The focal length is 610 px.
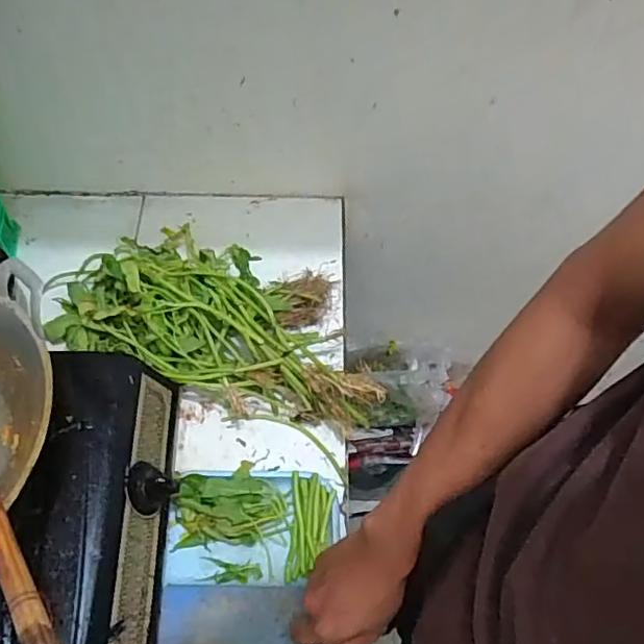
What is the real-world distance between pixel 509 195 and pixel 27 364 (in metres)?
0.736

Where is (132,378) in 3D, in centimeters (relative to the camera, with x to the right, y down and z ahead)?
(-20.5, 6.2, 64.2)

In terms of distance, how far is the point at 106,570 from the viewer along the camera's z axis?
20.93 inches

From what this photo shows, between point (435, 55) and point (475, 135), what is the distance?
140mm

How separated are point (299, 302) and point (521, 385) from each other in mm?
395

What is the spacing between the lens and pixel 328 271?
33.86 inches

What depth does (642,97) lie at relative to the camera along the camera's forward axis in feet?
2.754

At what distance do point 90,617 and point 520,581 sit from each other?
367mm

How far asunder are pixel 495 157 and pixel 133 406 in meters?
0.616

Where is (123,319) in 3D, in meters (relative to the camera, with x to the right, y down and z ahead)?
(-0.248, -0.003, 0.745)

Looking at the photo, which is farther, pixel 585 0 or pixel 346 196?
pixel 346 196

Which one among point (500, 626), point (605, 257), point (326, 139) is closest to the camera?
point (500, 626)

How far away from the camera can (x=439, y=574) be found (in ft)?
1.516

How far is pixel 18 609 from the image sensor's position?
1.189ft

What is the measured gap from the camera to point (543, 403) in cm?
44.1

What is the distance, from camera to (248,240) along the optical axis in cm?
92.3

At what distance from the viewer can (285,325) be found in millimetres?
795

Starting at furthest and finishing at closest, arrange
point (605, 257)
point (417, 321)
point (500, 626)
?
point (417, 321)
point (605, 257)
point (500, 626)

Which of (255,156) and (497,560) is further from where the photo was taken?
(255,156)

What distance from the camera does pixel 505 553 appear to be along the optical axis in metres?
0.375

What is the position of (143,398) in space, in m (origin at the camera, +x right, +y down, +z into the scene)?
(-0.195, 0.083, 0.645)

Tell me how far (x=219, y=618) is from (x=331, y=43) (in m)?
0.663

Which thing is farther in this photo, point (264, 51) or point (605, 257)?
point (264, 51)
